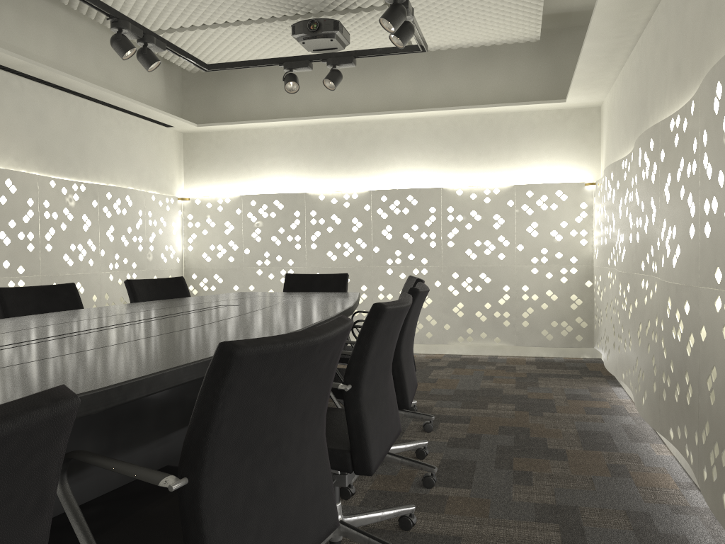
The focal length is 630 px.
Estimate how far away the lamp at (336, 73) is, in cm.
383.9
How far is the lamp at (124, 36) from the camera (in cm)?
320.7
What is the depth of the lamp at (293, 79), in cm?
389.8
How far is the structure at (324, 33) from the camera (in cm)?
418.4
